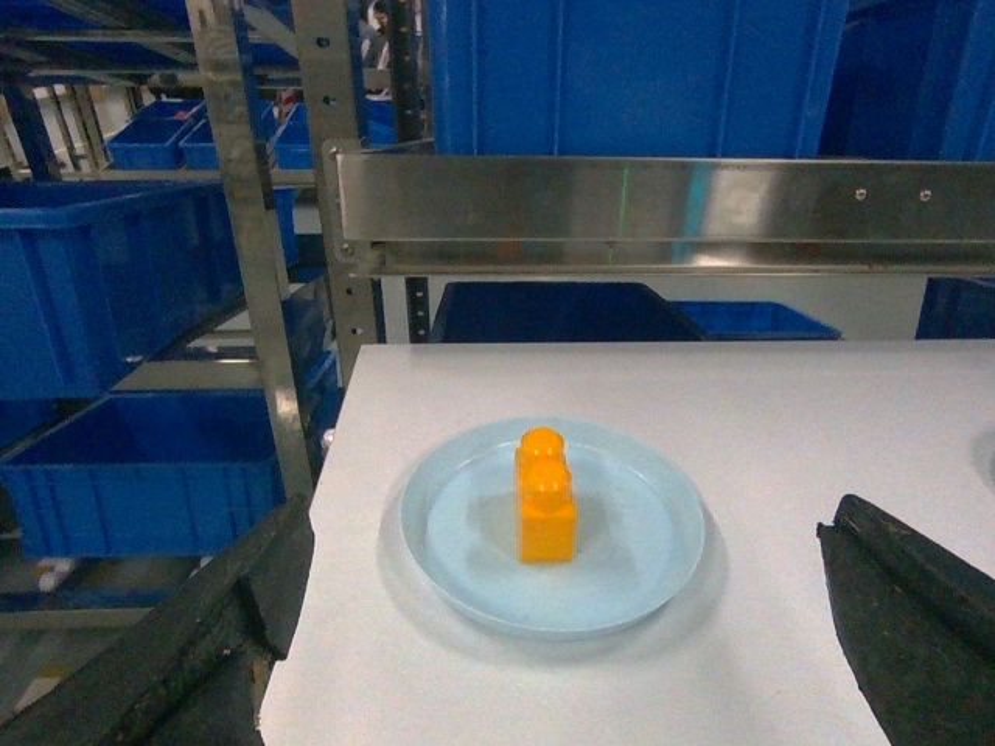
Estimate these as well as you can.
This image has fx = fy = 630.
> Seen in this image, does the light-blue plate at (641, 524) lie left or right of the gripper?
right
> Straight-line distance from the fingertips of the gripper to the orange-yellow stepped brick at (544, 481): greater than 13 in? Write 1 for yes and 0 for no.
0
